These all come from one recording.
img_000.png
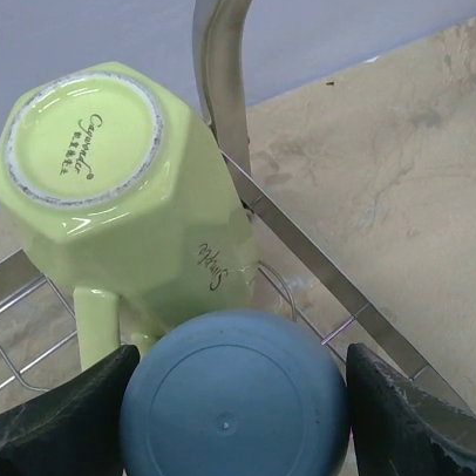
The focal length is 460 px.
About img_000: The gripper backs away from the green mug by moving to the right.
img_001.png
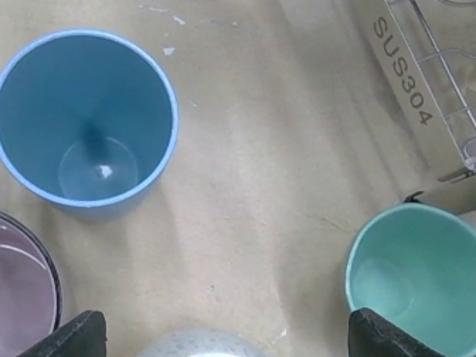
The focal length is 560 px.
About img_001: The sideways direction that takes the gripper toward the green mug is right.
